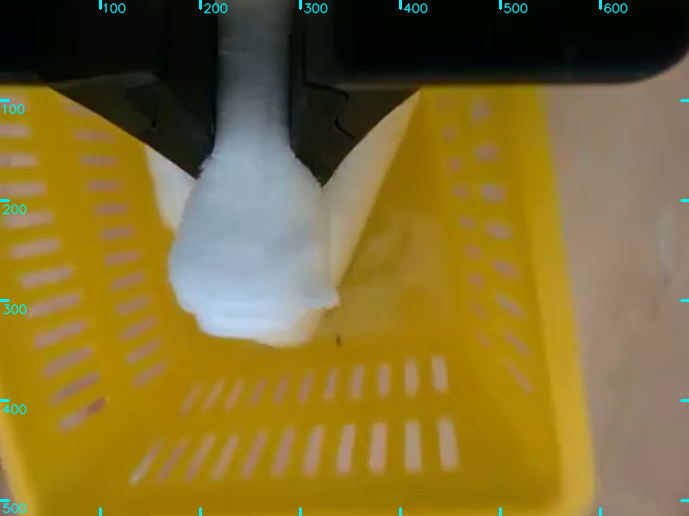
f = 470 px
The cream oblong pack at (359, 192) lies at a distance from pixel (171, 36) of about 5.4 cm.
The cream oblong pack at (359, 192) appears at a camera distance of 10.4 cm.
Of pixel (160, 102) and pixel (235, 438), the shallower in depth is pixel (160, 102).
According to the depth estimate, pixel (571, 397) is 7.4 cm from the camera.
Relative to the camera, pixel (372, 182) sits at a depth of 10.7 cm.
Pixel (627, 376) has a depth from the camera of 12.4 cm.
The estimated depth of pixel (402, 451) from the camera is 9.4 cm.
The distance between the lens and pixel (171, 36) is 6.0 cm.
